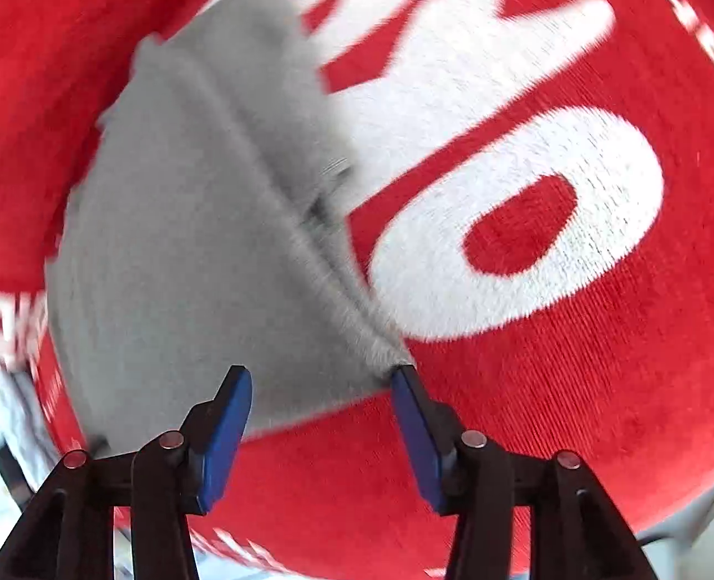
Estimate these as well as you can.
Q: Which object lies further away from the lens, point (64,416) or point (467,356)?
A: Point (64,416).
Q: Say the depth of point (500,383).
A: 4.6 inches.
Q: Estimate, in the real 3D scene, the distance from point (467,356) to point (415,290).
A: 1.2 inches.
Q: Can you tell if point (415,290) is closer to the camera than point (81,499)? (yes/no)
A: No.
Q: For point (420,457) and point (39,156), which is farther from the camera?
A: Point (39,156).
